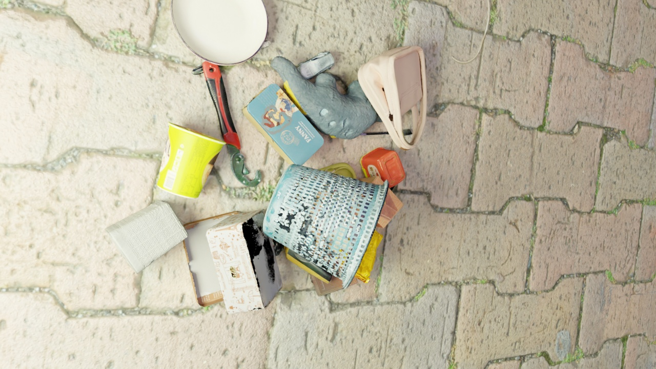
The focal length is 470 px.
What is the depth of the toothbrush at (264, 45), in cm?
96.3
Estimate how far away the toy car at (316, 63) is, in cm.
104.5
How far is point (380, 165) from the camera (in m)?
1.082
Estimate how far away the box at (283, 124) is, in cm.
99.4
